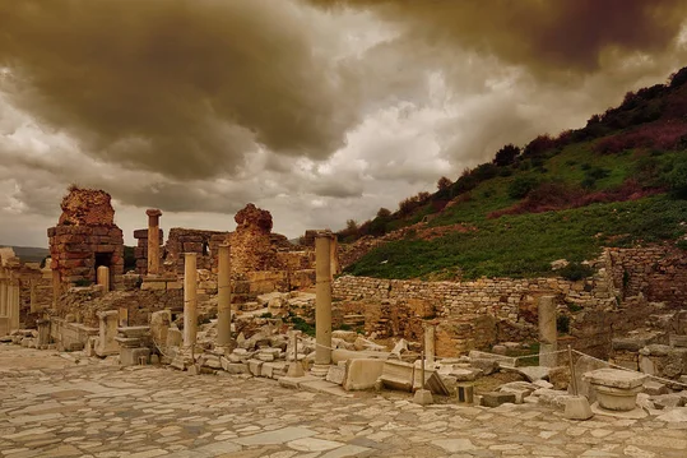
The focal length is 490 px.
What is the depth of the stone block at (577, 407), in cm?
555.9
